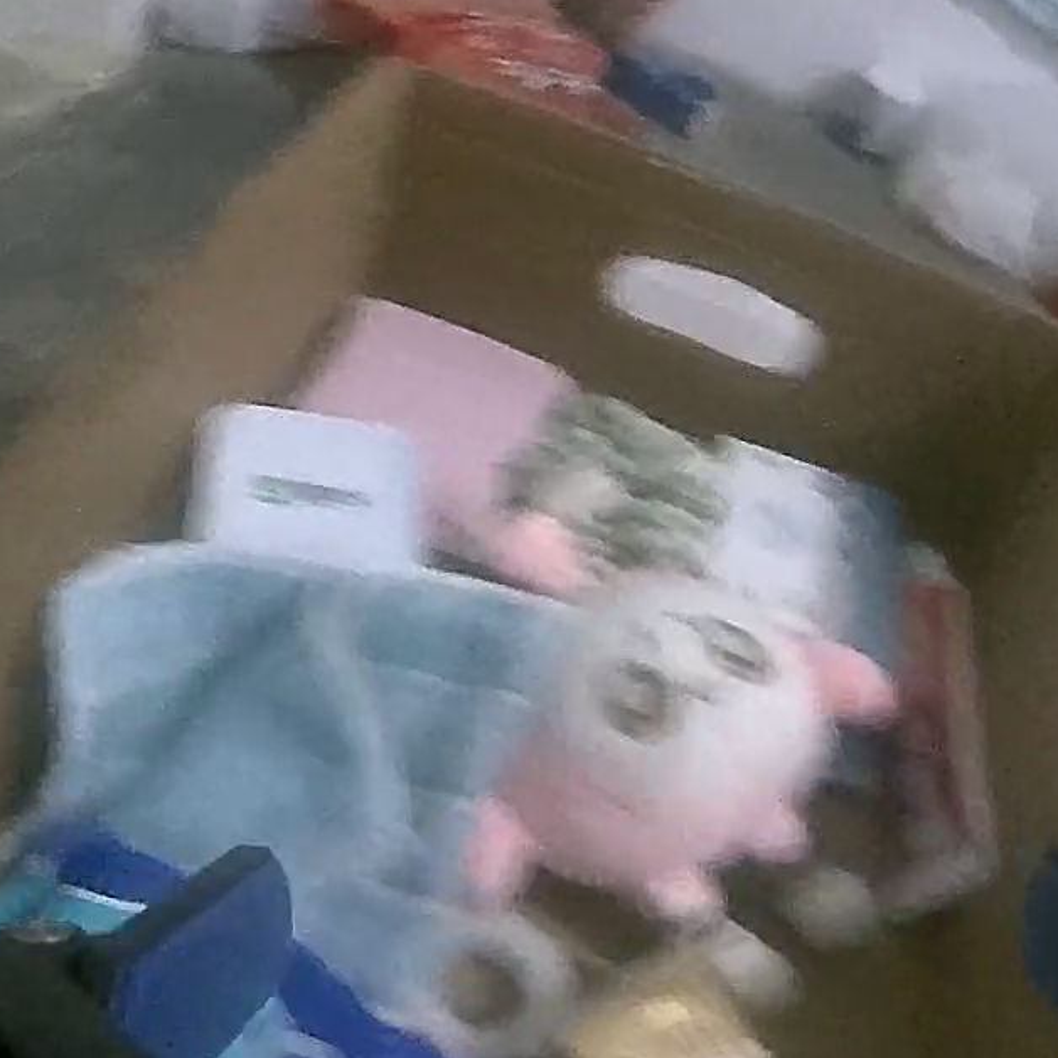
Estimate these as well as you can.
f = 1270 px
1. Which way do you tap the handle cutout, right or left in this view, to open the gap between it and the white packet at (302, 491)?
right
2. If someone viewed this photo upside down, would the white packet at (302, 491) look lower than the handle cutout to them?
no
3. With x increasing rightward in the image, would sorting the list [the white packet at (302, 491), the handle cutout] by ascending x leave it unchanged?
yes
